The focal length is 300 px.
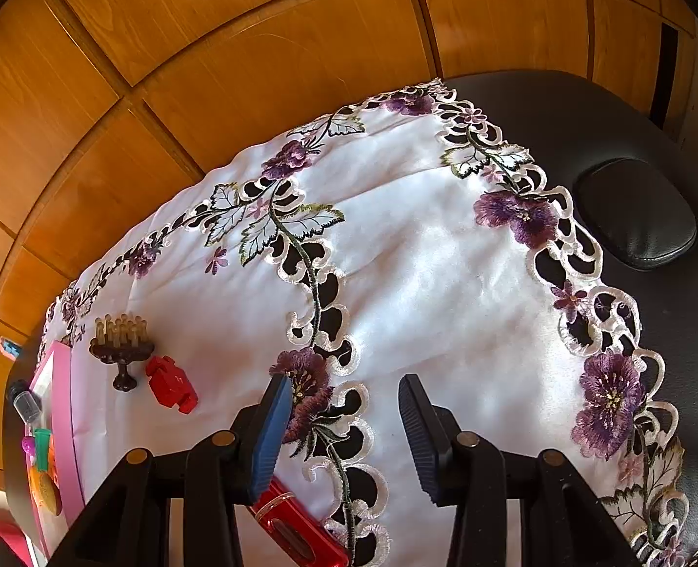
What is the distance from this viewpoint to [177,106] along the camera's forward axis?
29.8cm

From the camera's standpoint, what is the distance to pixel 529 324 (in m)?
0.147

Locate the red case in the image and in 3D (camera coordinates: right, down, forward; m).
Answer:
(303,532), at (-0.022, 0.121, 0.108)

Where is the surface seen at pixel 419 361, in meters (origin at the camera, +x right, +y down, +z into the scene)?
(0.039, 0.042, 0.158)

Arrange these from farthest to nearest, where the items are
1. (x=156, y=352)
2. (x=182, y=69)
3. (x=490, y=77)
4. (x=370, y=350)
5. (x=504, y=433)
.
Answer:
(x=490, y=77)
(x=182, y=69)
(x=156, y=352)
(x=370, y=350)
(x=504, y=433)

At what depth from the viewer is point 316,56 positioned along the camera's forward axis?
11.92 inches

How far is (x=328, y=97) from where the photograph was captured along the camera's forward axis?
1.168 feet

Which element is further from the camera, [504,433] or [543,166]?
[543,166]

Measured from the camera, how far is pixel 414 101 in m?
0.284

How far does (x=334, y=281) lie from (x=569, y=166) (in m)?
0.222

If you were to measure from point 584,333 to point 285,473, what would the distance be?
0.191 metres

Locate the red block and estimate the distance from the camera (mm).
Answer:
(171,383), 175 mm

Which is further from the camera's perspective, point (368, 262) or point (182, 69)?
point (182, 69)

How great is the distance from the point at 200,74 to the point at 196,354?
0.335 m

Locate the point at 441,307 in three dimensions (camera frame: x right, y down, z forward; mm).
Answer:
(54, 14, 169)

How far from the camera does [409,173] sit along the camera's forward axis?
23.2 cm

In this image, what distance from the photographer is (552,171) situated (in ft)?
0.632

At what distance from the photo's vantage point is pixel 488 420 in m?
0.129

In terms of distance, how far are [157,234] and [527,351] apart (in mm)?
393
